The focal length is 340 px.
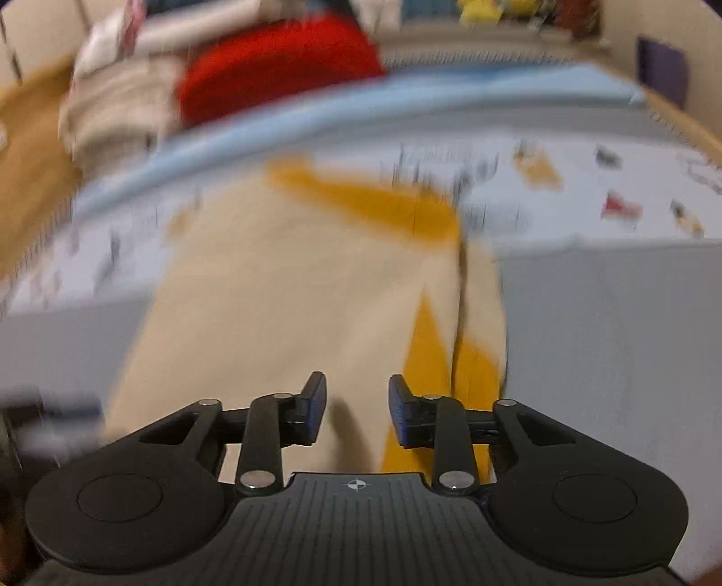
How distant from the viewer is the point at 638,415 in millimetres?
206

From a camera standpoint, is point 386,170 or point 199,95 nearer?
point 386,170

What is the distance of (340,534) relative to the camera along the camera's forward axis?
0.145ft

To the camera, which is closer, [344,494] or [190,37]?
[344,494]

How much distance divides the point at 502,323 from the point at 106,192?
44.60 inches

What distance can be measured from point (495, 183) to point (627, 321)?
27.5 cm

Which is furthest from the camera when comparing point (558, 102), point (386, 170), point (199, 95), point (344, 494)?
point (199, 95)

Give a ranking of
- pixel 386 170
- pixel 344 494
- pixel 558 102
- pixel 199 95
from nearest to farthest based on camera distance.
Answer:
pixel 344 494, pixel 386 170, pixel 558 102, pixel 199 95

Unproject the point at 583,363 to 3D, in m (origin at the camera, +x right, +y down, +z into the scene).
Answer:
(0.202, 0.054, 0.253)

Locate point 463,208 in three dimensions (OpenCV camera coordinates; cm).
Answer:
(13.8, -12.6, 42.2)

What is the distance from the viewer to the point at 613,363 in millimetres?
243

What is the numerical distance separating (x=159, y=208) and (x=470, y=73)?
0.960 metres

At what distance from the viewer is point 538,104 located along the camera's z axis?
0.640 m

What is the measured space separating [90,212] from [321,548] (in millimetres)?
1209

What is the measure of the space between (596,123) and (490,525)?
84.6cm

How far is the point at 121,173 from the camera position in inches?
33.15

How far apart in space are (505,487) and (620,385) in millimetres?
272

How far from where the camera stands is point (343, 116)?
0.717 m

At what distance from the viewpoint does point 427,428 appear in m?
0.095

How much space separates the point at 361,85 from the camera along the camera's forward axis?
763mm

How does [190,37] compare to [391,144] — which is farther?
[190,37]

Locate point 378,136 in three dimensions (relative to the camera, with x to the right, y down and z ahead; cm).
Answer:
(4.1, -33.6, 62.3)

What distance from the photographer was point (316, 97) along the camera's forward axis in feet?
2.587
